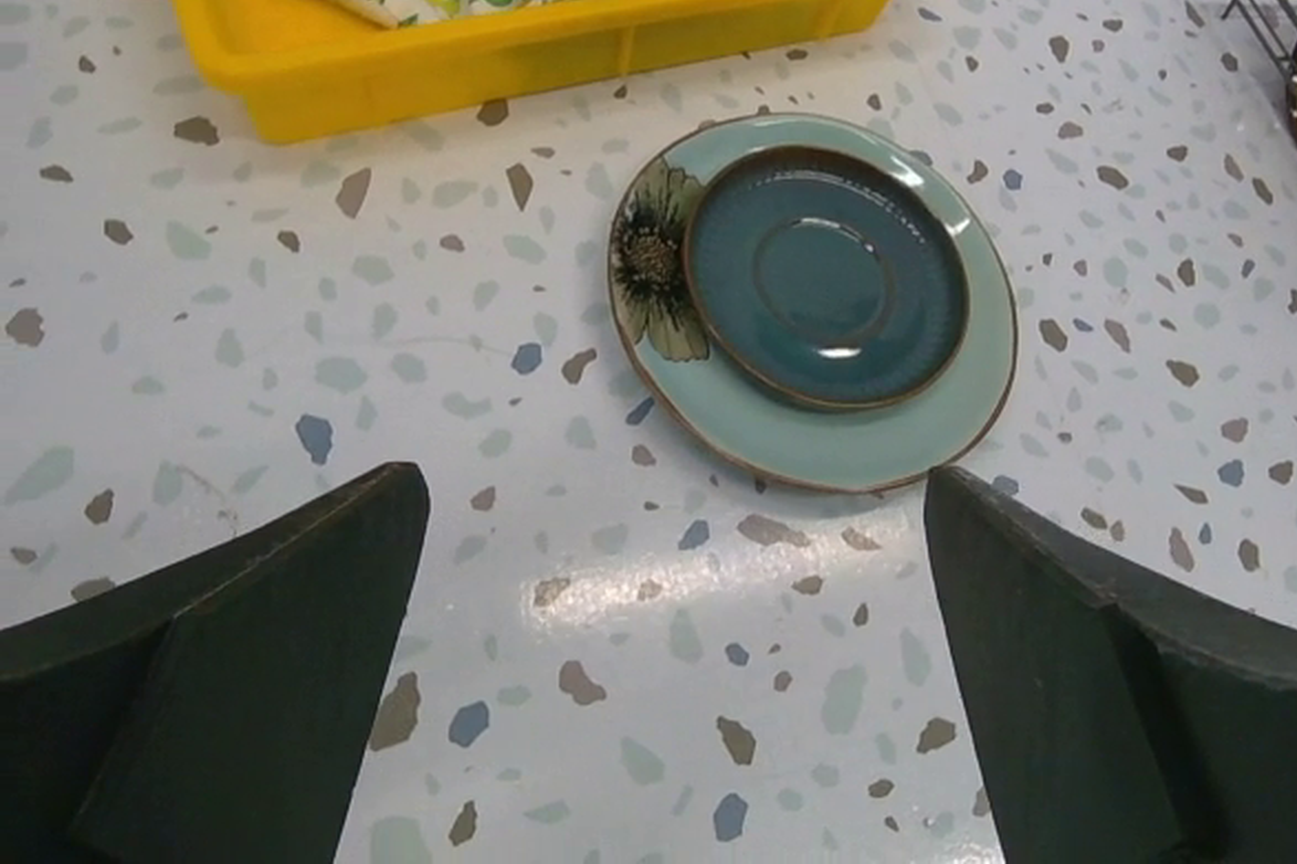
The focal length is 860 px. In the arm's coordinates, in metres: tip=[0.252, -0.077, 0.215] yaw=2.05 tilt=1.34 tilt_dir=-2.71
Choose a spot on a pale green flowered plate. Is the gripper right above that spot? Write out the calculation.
Pale green flowered plate: at (876, 449)
Spot straight below the gripper: (577, 653)
Error right in the image ≈ 0.120 m
Error up in the image ≈ 0.084 m
Image right, in the arm's axes = (cos(yaw), sin(yaw)) = (cos(2.05), sin(2.05)) = (-0.461, 0.887)
Image up, in the arm's axes = (-sin(yaw), cos(yaw)) = (-0.887, -0.461)
Move = error right * image right + error up * image up = 0.120 * (-0.461, 0.887) + 0.084 * (-0.887, -0.461) = (-0.130, 0.068) m
Target = tip + move = (0.252, -0.077) + (-0.130, 0.068) = (0.122, -0.009) m
Length of the move = sqrt((-0.130)^2 + 0.068^2) = 0.147 m
Lined up (within 0.02 m)? 0.147 >= 0.02, so no
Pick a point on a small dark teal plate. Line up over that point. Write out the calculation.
Small dark teal plate: at (827, 279)
Spot straight below the gripper: (577, 653)
Error right in the image ≈ 0.104 m
Error up in the image ≈ 0.169 m
Image right, in the arm's axes = (cos(yaw), sin(yaw)) = (cos(2.05), sin(2.05)) = (-0.461, 0.887)
Image up, in the arm's axes = (-sin(yaw), cos(yaw)) = (-0.887, -0.461)
Move = error right * image right + error up * image up = 0.104 * (-0.461, 0.887) + 0.169 * (-0.887, -0.461) = (-0.198, 0.014) m
Target = tip + move = (0.252, -0.077) + (-0.198, 0.014) = (0.054, -0.063) m
Length of the move = sqrt((-0.198)^2 + 0.014^2) = 0.198 m
Lined up before moving (within 0.02 m)? 0.198 >= 0.02, so no
